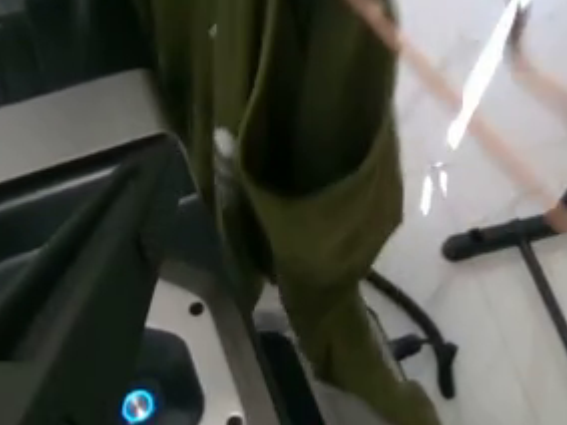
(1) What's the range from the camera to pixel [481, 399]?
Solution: 98.6 centimeters
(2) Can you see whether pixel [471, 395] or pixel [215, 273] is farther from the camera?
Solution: Pixel [471, 395]
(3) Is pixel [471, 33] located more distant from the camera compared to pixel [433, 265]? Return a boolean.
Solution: True
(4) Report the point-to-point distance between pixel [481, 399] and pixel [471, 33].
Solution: 76.3 centimeters
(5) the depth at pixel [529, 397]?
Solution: 98.4 centimeters
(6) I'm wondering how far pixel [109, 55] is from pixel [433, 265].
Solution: 79.2 centimeters
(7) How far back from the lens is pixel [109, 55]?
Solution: 40.9 centimeters
